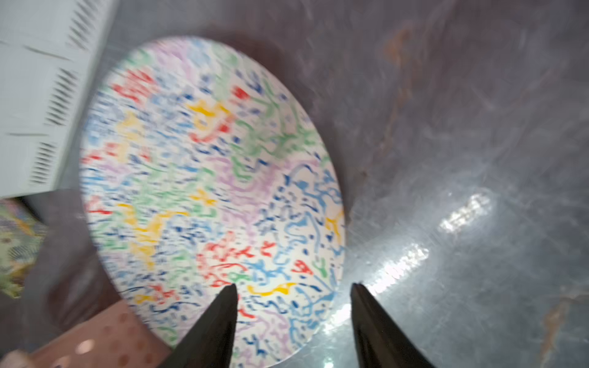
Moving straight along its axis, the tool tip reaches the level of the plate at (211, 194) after 84 mm.
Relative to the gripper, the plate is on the left.
